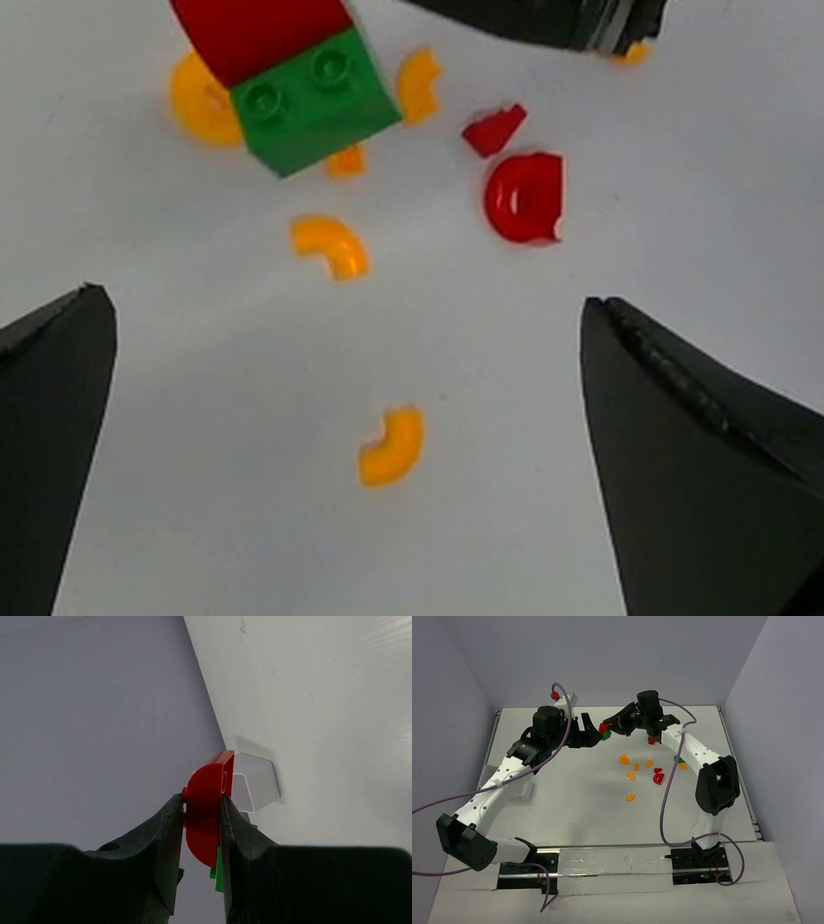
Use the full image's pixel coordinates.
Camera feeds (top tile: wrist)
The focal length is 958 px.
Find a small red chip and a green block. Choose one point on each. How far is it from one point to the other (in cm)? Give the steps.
Small red chip: at (494, 127), depth ≈ 51.0 cm
Green block: at (316, 101), depth ≈ 19.9 cm
Gap across the image ≈ 7.5 cm
Depth gap = 51.0 - 19.9 = 31.1 cm
Distance = sqrt(gap across the image^2 + depth gap^2) = sqrt(7.5^2 + 31.1^2) = 32.0 cm
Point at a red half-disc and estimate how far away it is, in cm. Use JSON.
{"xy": [527, 198], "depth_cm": 50.7}
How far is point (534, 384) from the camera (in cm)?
50.2
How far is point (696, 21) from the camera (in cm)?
61.4
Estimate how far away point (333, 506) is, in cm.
43.7
